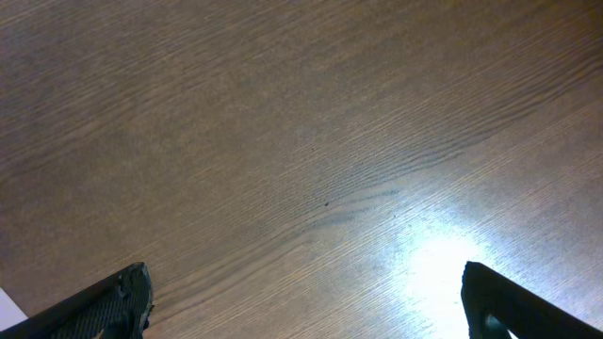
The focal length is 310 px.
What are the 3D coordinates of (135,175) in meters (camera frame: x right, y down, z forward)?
(-0.138, 0.006, 0.256)

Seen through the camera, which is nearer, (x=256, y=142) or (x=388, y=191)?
(x=256, y=142)

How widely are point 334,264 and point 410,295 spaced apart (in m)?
0.09

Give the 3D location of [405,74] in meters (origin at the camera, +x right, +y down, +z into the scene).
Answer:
(0.100, -0.087, 0.284)

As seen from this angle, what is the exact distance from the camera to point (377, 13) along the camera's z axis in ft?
0.91

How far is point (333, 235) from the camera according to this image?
284 millimetres

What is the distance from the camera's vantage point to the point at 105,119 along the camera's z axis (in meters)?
0.25

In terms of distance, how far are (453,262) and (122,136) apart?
32.9 centimetres

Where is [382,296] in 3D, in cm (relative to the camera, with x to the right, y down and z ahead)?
(8.2, 12.4, 29.6)

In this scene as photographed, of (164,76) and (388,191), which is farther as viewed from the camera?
(388,191)

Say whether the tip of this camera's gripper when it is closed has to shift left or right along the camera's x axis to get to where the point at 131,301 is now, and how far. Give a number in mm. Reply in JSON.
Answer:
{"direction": "left", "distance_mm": 48}

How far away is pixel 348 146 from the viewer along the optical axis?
0.28 m

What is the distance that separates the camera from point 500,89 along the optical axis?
0.30 meters

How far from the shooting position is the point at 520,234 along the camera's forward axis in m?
0.31

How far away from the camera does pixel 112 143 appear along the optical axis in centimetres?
25.2

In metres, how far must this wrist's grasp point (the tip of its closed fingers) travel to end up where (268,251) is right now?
0.19

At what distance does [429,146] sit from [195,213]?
0.23m

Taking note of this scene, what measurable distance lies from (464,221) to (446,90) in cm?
13.0

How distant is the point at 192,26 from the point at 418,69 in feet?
0.68

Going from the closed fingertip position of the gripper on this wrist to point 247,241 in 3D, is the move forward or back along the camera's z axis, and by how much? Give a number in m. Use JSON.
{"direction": "forward", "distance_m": 0.179}

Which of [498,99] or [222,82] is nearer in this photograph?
[222,82]

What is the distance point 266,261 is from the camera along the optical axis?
27.7 centimetres

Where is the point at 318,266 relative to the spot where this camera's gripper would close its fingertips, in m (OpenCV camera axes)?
(0.019, 0.056, 0.190)

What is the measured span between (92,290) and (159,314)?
8.88 inches

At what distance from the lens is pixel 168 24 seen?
252 mm
